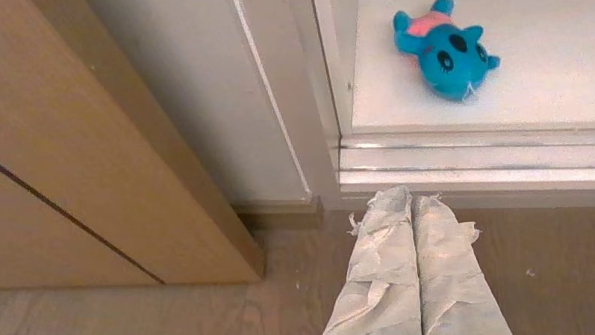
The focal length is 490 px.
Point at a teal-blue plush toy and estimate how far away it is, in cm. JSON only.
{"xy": [452, 55], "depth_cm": 67.8}
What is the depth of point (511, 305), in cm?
68.0
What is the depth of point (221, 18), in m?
0.420
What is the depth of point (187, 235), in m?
0.562
